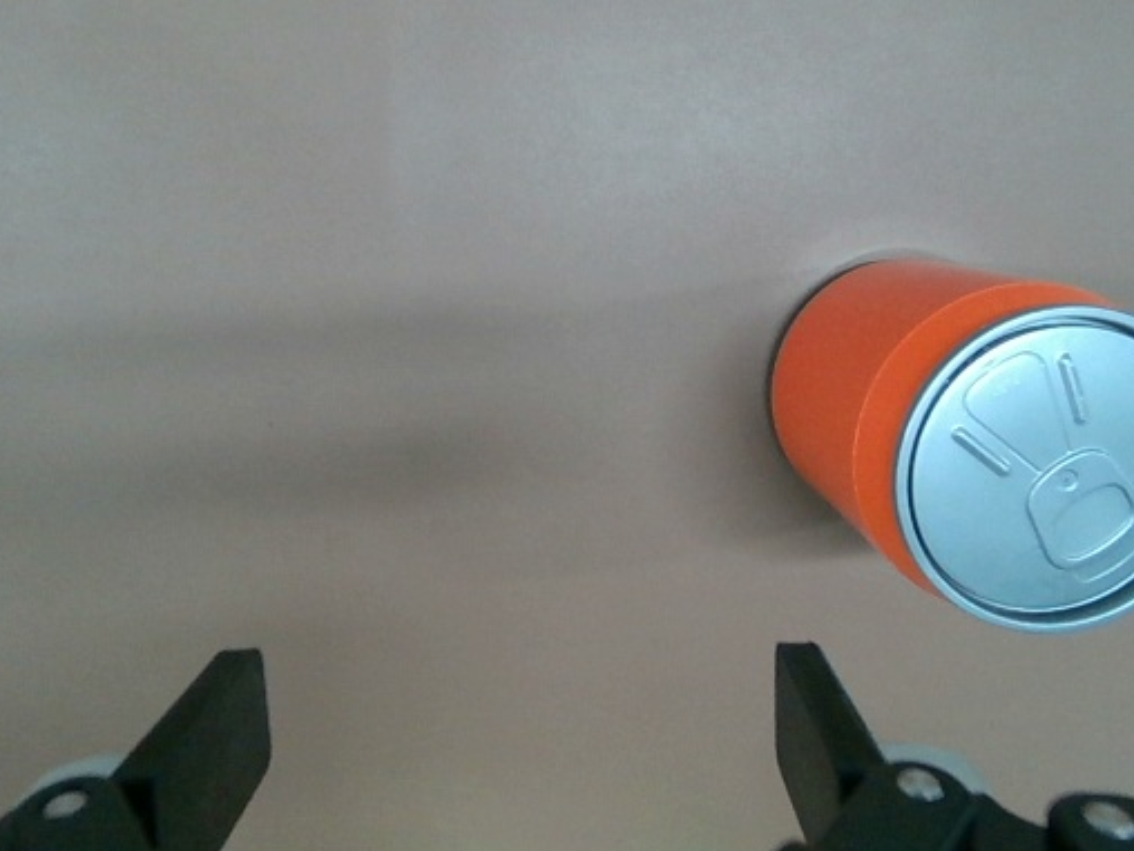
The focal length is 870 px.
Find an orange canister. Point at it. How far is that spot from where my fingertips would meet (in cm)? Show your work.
Where the fingertips would meet: pixel (522, 657), depth ≈ 16.4 cm
Orange canister: pixel (1007, 429), depth ≈ 41.6 cm
Ahead = object depth − fingertip depth = 41.6 − 16.4 = 25.2 cm
Right of the fingertips ≈ 21.8 cm
Down from the fingertips ≈ -1.8 cm
Total distance = √(ahead² + right² + down²) = √(25.2² + 21.8² + (-1.8)²) = 33.4 cm
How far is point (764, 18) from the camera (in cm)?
57.5
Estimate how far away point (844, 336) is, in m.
0.51
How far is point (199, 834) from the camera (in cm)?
12.3
